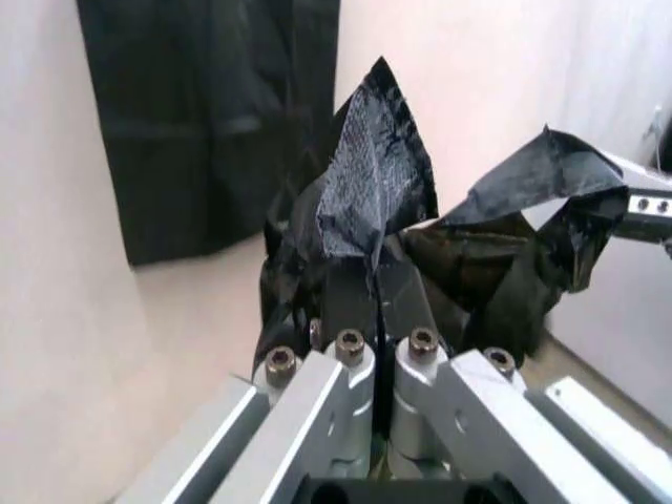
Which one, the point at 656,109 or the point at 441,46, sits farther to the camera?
the point at 656,109

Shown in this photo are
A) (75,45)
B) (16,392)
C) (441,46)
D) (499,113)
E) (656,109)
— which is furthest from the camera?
(656,109)

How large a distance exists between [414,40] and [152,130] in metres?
0.421

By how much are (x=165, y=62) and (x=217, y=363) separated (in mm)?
372

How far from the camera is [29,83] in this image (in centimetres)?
31.4

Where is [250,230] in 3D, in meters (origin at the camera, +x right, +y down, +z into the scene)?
(-0.107, -0.022, 0.448)

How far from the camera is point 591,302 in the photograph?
83.4 cm

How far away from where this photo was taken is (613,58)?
1.028 m

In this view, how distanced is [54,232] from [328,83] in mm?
347

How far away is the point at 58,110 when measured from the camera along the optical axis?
1.093 feet

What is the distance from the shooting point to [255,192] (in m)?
0.435

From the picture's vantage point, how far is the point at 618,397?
82.1 cm

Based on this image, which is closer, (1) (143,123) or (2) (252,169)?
(1) (143,123)

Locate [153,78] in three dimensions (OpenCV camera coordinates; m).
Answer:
(-0.170, -0.124, 0.323)

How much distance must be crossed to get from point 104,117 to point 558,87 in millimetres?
1025

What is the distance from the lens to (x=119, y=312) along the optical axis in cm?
44.3

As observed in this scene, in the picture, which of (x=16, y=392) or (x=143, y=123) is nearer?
(x=143, y=123)

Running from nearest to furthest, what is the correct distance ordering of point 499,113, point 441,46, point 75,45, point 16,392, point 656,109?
point 75,45 < point 16,392 < point 441,46 < point 499,113 < point 656,109

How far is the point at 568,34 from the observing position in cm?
82.8

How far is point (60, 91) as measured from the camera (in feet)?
1.079

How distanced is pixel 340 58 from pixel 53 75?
1.105 feet

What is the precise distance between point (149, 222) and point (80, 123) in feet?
0.321

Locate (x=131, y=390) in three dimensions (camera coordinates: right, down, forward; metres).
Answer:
(-0.293, 0.151, 0.495)
